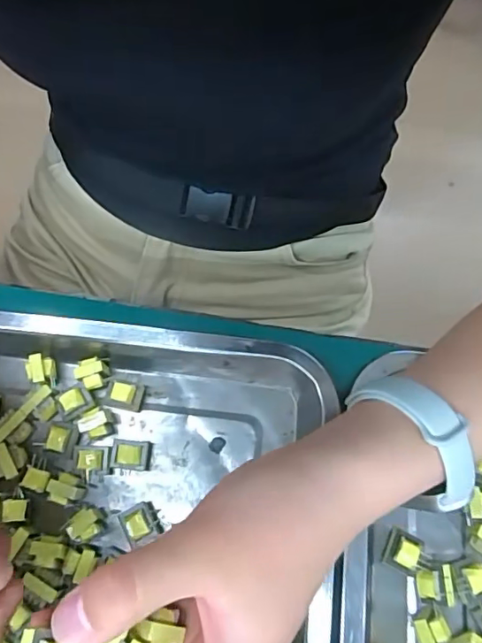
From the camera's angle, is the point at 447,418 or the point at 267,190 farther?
the point at 267,190

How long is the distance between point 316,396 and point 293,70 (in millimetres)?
209

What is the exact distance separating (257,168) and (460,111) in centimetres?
105.6

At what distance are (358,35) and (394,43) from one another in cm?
2.5

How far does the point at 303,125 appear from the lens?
0.34 m

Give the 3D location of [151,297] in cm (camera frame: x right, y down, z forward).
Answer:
(-7.4, -2.0, 43.3)

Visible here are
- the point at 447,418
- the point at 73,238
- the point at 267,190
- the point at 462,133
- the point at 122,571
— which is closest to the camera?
the point at 122,571

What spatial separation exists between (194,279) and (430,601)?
27.9cm

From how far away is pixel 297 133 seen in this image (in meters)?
0.35

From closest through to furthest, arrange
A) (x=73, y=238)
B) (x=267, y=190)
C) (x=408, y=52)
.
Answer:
(x=408, y=52), (x=267, y=190), (x=73, y=238)

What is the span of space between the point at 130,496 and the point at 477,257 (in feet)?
3.52

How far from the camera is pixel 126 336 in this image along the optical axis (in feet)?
1.00

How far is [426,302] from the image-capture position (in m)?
1.24

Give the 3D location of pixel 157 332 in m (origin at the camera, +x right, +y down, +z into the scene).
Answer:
(-0.049, 0.007, 0.308)

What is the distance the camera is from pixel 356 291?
0.49 meters

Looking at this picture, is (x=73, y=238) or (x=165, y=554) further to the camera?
(x=73, y=238)

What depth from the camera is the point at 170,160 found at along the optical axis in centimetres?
37.5

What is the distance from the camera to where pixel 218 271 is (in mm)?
436

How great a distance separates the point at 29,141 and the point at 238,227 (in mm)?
613

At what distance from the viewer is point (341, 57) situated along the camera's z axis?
323 millimetres

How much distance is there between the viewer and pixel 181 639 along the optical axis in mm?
196

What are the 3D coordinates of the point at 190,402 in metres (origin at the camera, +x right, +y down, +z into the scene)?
(-0.030, 0.049, 0.314)

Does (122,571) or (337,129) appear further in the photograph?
(337,129)
